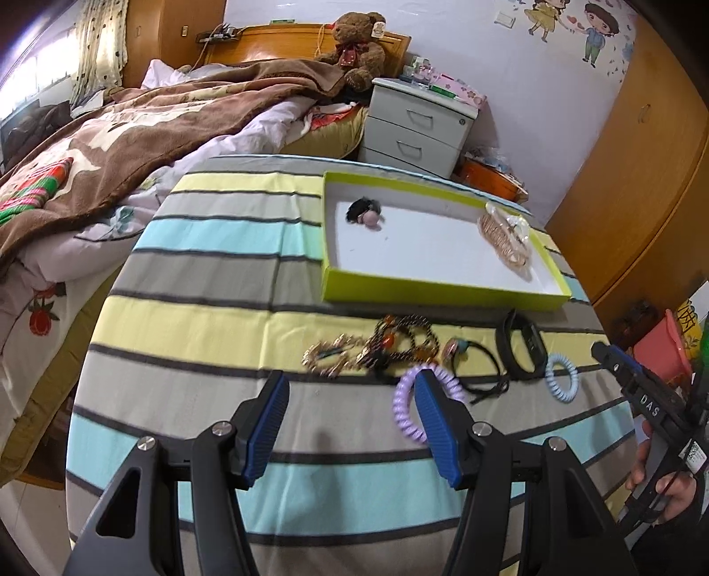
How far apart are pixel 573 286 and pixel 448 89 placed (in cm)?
109.9

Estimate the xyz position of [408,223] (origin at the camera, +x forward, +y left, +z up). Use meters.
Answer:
(0.289, -0.065, 0.091)

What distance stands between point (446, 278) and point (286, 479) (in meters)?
0.215

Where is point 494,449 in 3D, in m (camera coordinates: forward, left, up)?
(0.065, -0.043, -0.043)

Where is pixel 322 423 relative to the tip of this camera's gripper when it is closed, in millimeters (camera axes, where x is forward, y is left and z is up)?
(24, 17, -37)

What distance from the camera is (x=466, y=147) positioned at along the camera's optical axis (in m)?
1.150

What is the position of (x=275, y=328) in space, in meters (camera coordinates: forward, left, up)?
(0.186, 0.053, -0.016)

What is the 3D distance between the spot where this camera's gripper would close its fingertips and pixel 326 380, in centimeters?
4.6

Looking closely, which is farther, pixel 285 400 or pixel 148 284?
pixel 148 284

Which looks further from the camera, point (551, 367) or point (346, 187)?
point (346, 187)

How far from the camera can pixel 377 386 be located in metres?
0.176

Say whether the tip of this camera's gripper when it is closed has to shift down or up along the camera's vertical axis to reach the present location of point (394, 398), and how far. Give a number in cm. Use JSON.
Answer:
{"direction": "down", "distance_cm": 2.8}

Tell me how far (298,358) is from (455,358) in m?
0.120

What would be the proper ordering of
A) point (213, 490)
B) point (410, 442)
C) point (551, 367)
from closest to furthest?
point (213, 490) → point (410, 442) → point (551, 367)

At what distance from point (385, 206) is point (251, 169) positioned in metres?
0.182

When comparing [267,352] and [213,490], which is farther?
[267,352]

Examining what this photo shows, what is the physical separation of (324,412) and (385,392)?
43 mm

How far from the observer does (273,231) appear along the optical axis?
24.4 cm

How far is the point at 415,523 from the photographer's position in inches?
4.84

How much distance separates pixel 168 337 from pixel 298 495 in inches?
5.35

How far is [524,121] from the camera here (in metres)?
0.929

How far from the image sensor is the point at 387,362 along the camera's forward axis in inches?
7.05

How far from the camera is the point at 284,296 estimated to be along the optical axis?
0.203m

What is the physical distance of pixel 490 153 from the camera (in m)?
1.079

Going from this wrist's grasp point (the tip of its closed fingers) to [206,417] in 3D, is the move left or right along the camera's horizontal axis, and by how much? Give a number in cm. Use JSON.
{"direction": "left", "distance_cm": 8.8}

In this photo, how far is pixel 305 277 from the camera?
21.7cm

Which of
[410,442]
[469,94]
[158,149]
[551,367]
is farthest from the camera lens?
[469,94]
